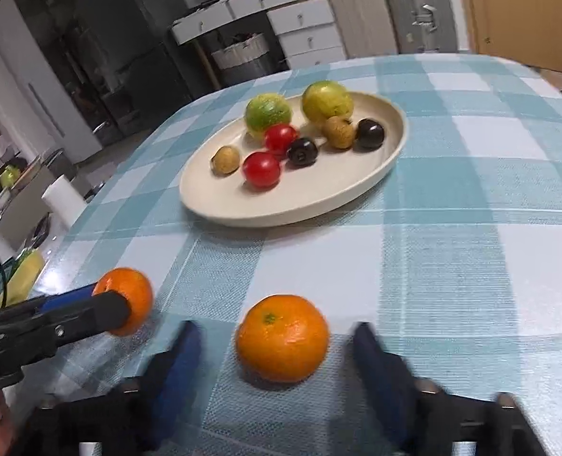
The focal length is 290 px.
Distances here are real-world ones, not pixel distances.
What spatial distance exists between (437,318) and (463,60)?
0.467 m

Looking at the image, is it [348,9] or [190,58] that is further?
[190,58]

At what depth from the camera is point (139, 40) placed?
1604 millimetres

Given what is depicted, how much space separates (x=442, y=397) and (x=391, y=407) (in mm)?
16

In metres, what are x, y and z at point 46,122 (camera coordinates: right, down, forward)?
(-2.675, -1.304, 2.401)

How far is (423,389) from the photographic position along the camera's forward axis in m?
0.071

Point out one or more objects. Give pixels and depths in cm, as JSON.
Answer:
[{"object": "paper roll", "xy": [62, 201], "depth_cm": 54.5}]

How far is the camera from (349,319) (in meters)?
0.143

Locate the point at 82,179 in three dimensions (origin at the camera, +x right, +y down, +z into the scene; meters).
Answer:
(-1.232, -0.338, 1.507)

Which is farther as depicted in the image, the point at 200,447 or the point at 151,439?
the point at 200,447

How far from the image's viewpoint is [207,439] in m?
0.115

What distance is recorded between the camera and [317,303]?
155mm

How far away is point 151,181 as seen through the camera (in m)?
0.344

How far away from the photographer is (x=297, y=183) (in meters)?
0.231

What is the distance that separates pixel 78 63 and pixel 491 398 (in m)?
3.121

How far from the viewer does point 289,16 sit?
137.3 centimetres

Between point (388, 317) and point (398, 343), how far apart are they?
0.050 ft

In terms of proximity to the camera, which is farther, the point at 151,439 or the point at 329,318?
the point at 329,318
